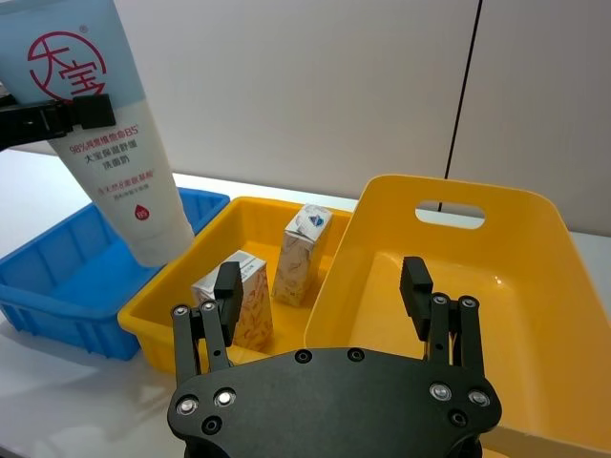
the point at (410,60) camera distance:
46.3 centimetres.
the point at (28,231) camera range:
56.6 centimetres.
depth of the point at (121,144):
22.8 centimetres.
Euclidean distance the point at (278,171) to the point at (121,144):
41.2 centimetres.
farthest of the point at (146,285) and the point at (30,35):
The point at (146,285).
